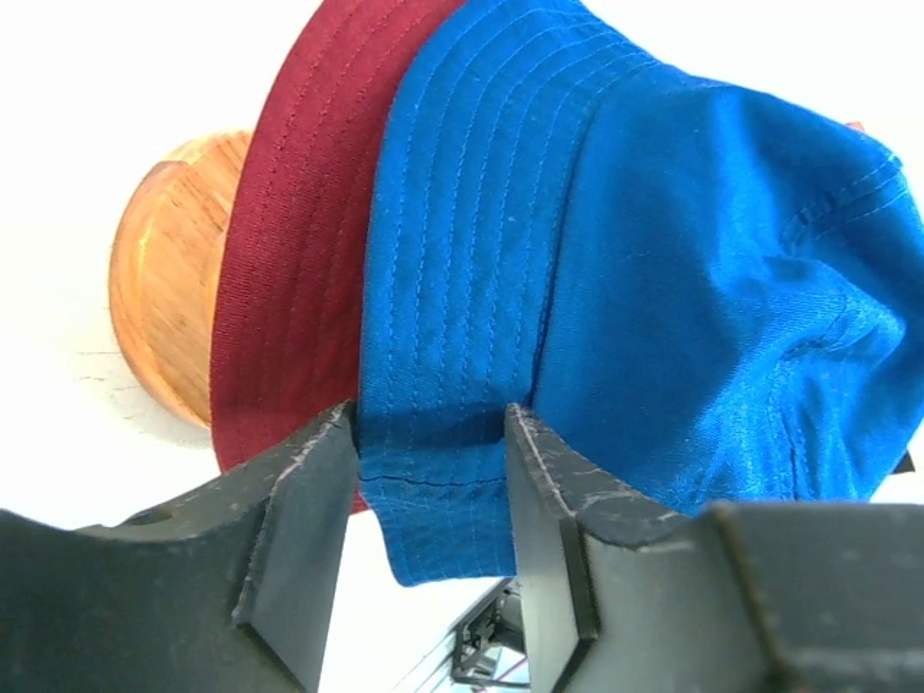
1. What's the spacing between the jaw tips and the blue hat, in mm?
Approximately 70 mm.
